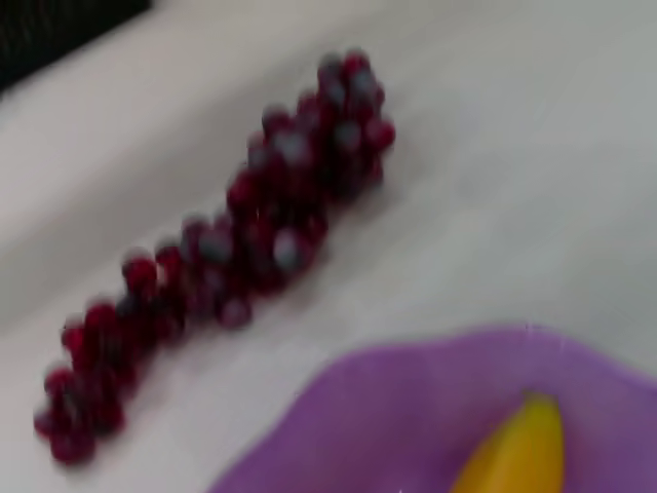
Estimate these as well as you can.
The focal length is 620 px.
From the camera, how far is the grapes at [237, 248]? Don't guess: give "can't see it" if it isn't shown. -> 308mm.
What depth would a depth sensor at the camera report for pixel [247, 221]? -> 308mm.
